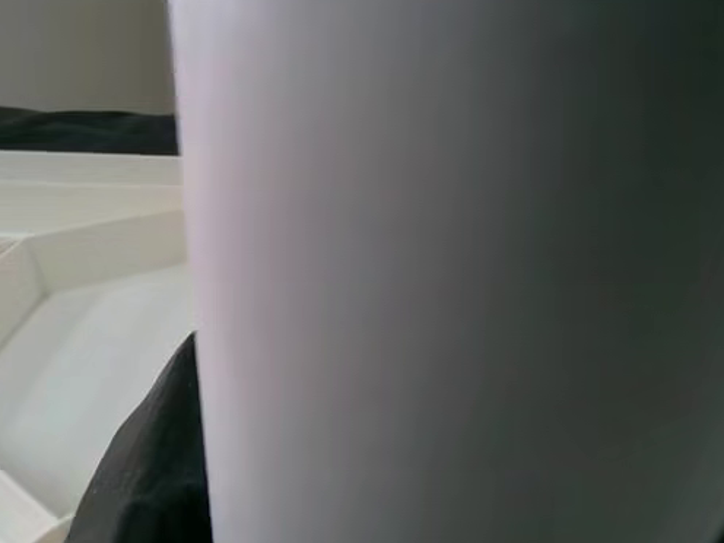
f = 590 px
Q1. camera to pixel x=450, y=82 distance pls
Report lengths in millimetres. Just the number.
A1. 42

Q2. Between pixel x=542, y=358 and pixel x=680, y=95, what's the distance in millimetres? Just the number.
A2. 23

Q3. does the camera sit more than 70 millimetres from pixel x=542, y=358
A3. Nope

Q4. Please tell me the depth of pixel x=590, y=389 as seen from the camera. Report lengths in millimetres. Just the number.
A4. 52

